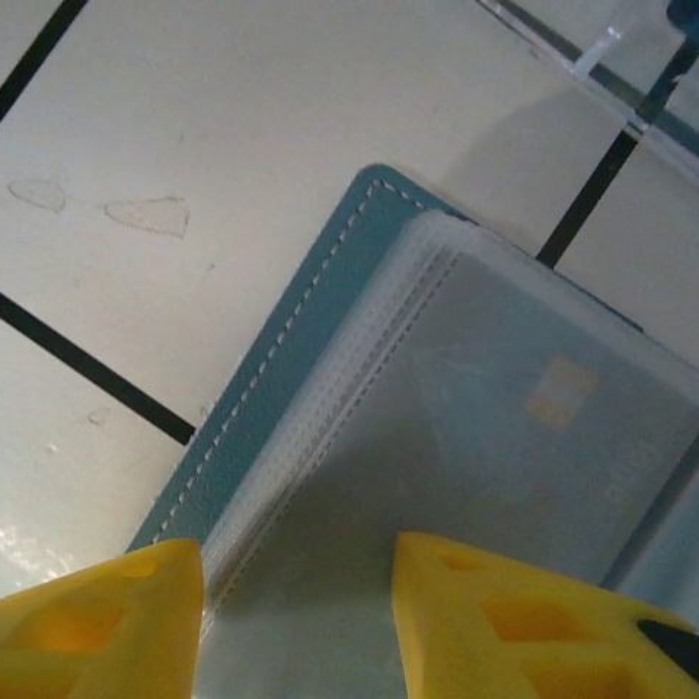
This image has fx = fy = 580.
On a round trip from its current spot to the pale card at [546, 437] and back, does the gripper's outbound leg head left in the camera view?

No

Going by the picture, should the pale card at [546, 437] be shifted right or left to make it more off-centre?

Right

